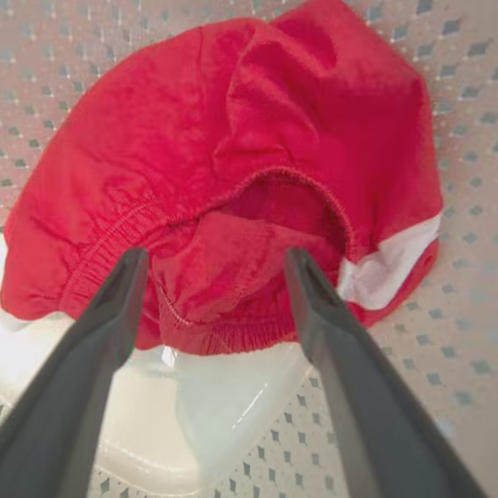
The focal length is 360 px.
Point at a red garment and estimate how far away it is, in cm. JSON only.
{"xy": [239, 151], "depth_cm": 16.3}
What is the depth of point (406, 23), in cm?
13.3
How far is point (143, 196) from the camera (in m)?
0.171
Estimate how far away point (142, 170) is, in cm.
17.2
